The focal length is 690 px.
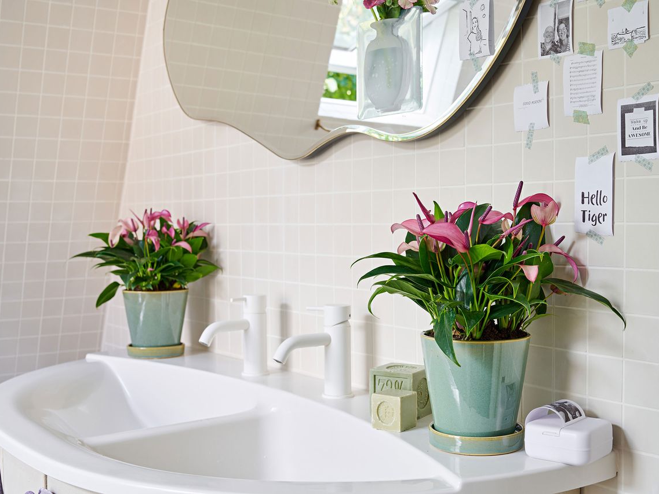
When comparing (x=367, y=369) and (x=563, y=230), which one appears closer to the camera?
(x=563, y=230)

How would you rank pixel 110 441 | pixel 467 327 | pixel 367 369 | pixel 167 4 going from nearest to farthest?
pixel 467 327, pixel 110 441, pixel 367 369, pixel 167 4

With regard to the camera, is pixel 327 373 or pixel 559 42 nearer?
pixel 559 42

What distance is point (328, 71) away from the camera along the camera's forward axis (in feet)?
4.40

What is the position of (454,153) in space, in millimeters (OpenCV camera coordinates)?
(208, -156, 1145)

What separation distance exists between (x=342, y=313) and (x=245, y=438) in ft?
0.95

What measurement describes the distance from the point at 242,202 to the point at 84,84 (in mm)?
718

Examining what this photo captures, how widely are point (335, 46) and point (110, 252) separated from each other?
74 cm

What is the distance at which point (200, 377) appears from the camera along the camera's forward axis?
151 cm

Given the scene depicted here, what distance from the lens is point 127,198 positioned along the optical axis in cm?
215

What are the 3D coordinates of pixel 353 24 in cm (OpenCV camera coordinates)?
(5, -41, 127)

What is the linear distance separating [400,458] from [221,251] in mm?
884

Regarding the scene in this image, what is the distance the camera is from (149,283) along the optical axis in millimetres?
1672

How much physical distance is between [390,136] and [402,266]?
0.34 metres

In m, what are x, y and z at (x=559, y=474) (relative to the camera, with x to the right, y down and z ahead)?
(0.29, 0.29, 0.87)

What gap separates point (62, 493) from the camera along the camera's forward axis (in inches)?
38.0

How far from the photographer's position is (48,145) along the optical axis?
78.9 inches

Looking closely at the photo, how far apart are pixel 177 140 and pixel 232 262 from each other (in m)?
0.43

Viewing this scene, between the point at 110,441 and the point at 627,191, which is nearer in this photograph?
the point at 627,191

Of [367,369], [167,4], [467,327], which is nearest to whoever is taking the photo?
[467,327]

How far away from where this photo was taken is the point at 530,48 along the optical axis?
1.03 m

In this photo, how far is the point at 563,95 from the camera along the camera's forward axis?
0.99m

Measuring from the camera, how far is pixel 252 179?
5.34 ft
